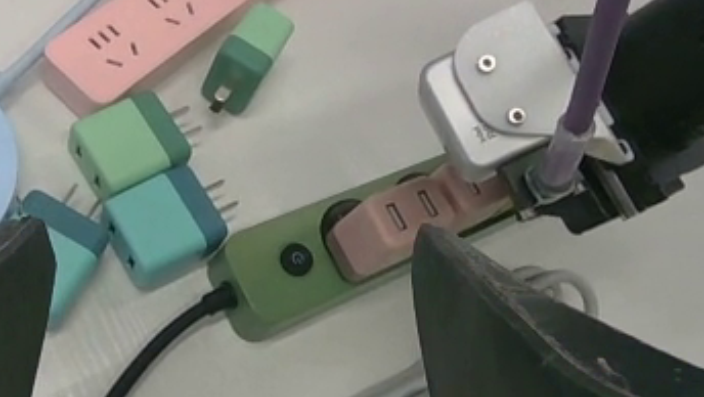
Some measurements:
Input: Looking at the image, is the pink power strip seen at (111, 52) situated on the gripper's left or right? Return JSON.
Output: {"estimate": "left"}
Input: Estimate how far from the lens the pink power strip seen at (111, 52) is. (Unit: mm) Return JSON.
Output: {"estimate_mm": 394}
